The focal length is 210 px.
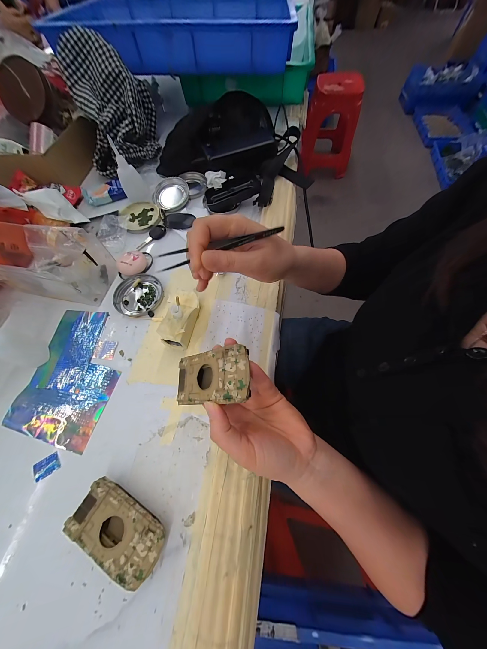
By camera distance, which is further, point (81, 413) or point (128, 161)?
point (128, 161)

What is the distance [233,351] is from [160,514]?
21.3cm

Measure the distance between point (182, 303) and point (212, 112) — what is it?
1.758 feet

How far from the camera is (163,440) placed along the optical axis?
259 mm

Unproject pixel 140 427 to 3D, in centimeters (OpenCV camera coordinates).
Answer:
(-13.3, 13.3, 26.7)

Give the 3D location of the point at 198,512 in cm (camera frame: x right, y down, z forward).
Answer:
(-5.0, 20.9, 22.8)

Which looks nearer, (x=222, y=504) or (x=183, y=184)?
(x=222, y=504)

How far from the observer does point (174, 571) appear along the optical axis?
0.694ft

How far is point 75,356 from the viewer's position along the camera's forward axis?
1.005 feet

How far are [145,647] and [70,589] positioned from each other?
0.302 ft

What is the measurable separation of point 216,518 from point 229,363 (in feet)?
0.591

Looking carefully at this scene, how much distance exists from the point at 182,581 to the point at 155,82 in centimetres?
111.0

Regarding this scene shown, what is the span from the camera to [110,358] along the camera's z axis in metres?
0.305

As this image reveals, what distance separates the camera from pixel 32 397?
0.285m

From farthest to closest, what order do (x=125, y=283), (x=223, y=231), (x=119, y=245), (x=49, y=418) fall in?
1. (x=119, y=245)
2. (x=125, y=283)
3. (x=49, y=418)
4. (x=223, y=231)

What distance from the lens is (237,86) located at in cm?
53.1

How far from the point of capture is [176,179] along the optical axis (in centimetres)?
43.1

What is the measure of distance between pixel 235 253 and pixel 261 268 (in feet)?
0.097

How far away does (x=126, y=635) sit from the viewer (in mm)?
194

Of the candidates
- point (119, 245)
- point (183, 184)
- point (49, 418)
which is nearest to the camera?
point (49, 418)

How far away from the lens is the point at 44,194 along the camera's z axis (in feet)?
1.274

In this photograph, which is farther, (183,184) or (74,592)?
(183,184)

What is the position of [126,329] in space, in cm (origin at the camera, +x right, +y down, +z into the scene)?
(-18.4, 0.7, 32.3)
